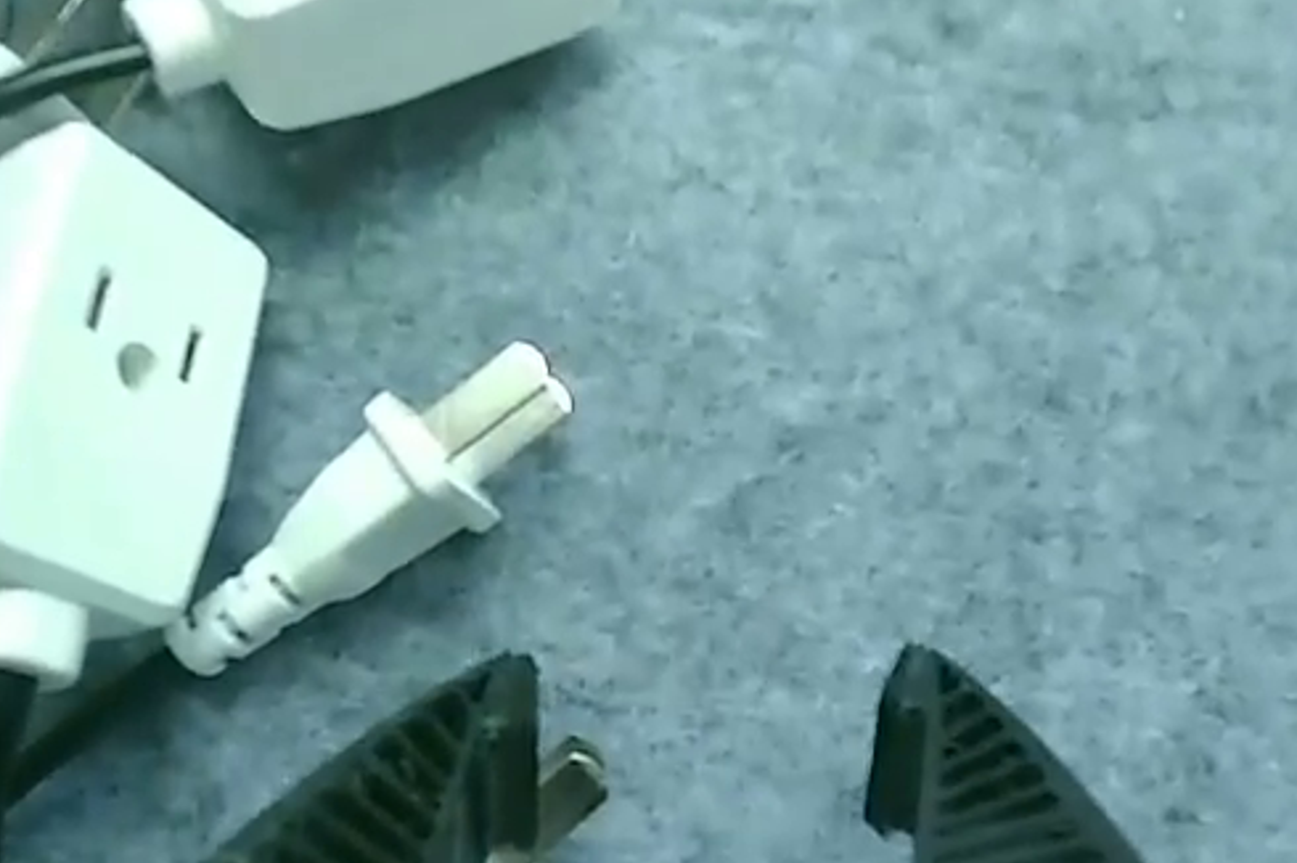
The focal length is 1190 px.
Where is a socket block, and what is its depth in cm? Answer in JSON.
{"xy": [56, 379], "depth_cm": 11.4}
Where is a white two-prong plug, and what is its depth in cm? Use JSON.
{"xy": [416, 472], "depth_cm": 12.7}
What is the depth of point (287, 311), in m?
0.15
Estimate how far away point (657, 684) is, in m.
0.15
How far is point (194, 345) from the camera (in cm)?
12.9
